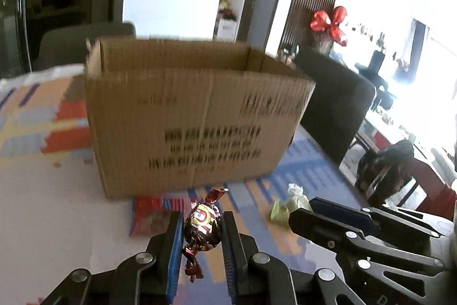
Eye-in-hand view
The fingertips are 98 mm off the tabletop.
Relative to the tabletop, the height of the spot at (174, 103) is 125 mm.
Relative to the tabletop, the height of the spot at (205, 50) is 131 mm.
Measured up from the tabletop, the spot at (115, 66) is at 110 mm.
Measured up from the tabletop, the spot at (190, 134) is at 91 mm.
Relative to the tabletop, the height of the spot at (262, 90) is 138 mm.
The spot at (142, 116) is 115 mm above the tabletop.
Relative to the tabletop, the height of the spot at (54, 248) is 0 mm.
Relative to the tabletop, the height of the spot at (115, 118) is 115 mm.
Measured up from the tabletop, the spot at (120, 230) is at 0 mm.
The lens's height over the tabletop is 213 mm.
